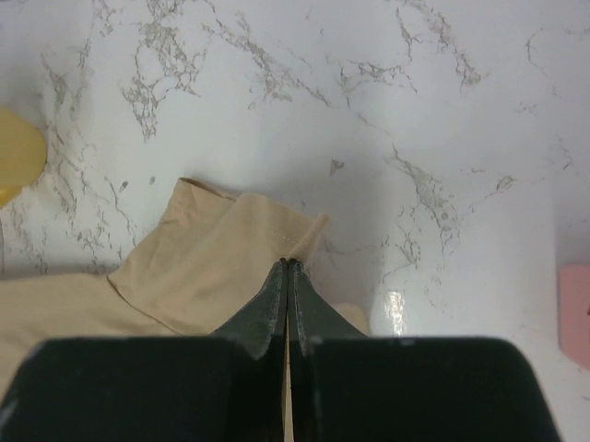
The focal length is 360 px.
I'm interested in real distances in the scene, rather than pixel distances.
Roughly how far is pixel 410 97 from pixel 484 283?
13.4cm

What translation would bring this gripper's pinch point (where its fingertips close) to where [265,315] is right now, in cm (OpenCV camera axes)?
(-0.5, 0.3, -5.7)

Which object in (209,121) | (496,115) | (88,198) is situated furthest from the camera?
(88,198)

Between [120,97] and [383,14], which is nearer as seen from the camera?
[383,14]

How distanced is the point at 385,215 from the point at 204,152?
5.61 inches

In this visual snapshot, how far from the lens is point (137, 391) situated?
1.24 inches

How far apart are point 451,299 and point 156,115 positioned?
0.257 meters

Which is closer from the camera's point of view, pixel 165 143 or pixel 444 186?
pixel 444 186

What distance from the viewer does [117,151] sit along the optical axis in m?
0.290

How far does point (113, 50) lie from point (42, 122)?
8.8 centimetres

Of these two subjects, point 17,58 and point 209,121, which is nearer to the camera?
point 209,121

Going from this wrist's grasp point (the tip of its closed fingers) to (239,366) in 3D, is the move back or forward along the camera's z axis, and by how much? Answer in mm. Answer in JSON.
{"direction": "back", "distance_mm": 109}

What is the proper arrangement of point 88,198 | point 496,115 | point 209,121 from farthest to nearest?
point 88,198 > point 209,121 > point 496,115

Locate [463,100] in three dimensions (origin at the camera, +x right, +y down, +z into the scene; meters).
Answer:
(0.113, -0.081, 0.238)

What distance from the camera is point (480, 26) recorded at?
236 mm

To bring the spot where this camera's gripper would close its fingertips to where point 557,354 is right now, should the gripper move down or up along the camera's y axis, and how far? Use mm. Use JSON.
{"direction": "down", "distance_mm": 63}

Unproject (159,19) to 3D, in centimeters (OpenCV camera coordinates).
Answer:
(-10.6, -16.0, 28.3)

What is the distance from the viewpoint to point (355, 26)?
0.252 m

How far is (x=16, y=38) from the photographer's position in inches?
12.20

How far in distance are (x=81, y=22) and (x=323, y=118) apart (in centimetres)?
22.2

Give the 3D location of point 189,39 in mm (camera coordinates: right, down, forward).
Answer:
(-81, -142, 278)

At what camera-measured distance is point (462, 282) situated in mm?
238

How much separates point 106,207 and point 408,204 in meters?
0.235

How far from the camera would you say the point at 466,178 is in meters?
0.238

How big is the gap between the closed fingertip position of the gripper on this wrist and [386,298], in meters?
0.123

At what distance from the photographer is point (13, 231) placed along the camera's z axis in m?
0.310

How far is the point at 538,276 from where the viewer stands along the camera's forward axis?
229 mm
